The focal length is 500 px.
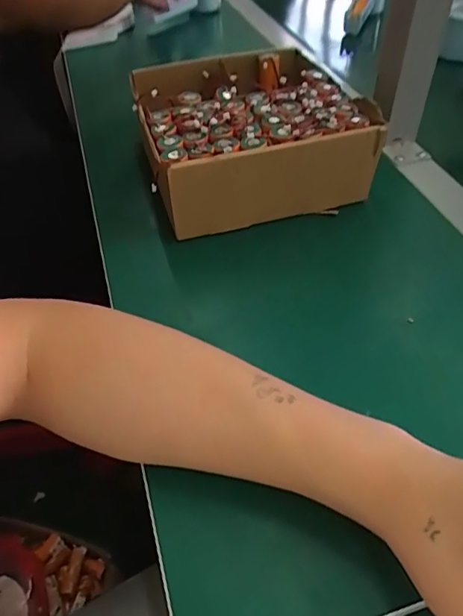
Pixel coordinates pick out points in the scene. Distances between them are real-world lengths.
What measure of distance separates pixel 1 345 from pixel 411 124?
1.395 feet

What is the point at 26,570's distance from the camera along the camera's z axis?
0.763 metres

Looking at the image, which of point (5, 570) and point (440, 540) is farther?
point (5, 570)

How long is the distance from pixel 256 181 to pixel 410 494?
262 millimetres

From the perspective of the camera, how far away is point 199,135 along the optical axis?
390 mm

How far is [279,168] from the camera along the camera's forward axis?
0.395m

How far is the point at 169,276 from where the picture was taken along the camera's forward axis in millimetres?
430

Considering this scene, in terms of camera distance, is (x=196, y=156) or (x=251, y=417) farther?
(x=196, y=156)

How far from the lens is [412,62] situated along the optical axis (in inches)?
17.28

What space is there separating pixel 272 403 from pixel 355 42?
65.6 cm

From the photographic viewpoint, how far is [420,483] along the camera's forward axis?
0.223 meters

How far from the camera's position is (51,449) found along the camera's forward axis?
0.965 metres

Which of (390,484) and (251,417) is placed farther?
(251,417)

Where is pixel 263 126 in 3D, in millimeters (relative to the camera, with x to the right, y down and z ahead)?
(26, -147, 400)

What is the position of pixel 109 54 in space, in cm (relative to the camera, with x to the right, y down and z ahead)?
(-16.9, -35.1, 68.6)

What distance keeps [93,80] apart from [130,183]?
288 mm

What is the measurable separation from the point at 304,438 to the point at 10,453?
2.795 feet

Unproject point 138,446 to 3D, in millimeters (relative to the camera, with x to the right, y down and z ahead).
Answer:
(-53, 78, 280)

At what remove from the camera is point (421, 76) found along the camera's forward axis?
454 mm

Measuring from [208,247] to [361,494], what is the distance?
25.4cm

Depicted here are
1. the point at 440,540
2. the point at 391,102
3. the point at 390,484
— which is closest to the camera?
the point at 440,540

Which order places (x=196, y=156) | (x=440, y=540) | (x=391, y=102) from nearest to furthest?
(x=440, y=540) → (x=196, y=156) → (x=391, y=102)

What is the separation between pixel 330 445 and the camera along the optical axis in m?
0.247
